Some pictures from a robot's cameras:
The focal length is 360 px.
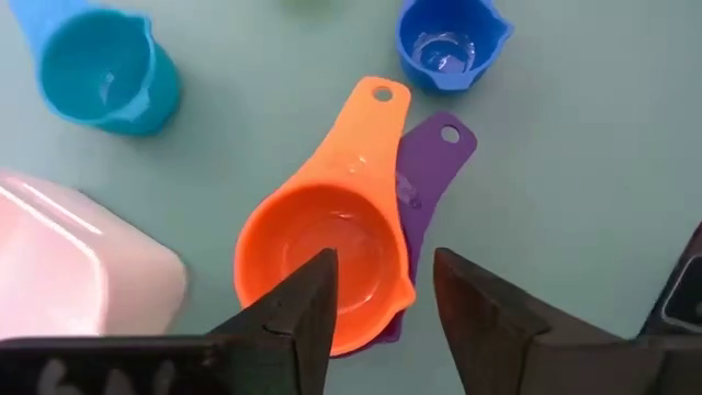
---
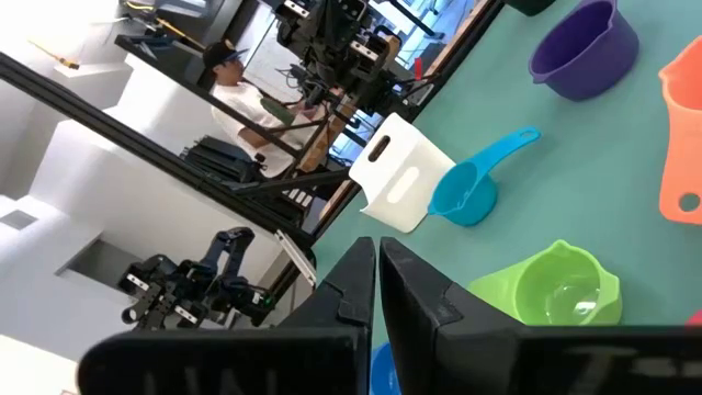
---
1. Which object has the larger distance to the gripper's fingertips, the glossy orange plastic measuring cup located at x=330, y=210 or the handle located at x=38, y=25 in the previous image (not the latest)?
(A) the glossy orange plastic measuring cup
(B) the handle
(B)
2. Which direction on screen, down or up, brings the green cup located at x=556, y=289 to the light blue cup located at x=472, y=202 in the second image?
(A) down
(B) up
(B)
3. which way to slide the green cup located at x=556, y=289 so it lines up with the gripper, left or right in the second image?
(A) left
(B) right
(A)
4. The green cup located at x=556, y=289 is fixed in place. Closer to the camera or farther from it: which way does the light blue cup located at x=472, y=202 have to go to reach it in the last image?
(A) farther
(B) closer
(B)
